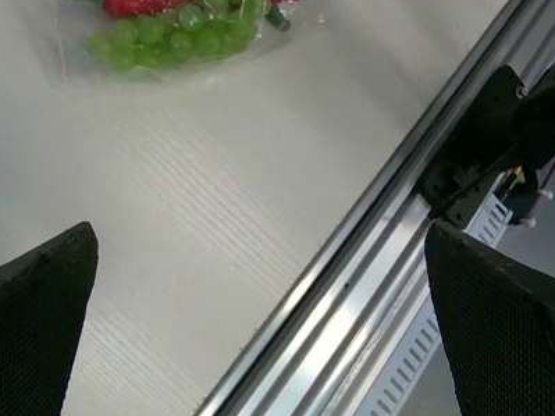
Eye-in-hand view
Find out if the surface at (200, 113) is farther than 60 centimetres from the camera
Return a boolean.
false

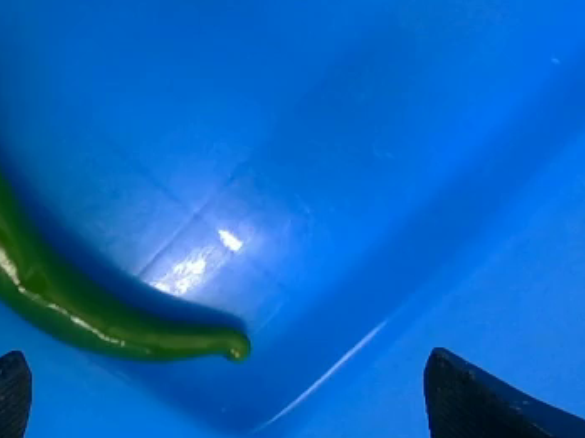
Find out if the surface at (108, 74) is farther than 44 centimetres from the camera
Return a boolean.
false

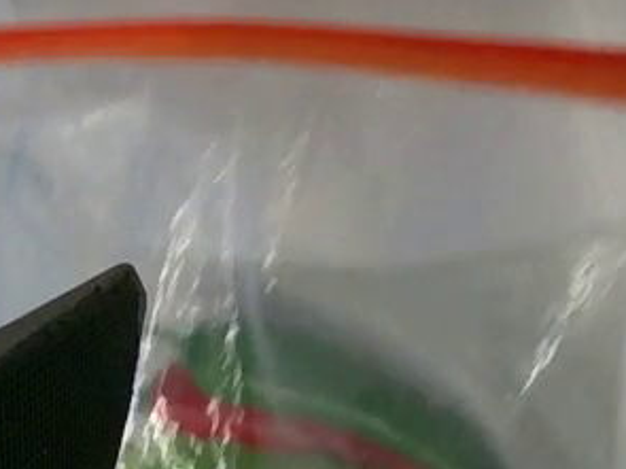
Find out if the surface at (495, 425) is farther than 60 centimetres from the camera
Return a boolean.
false

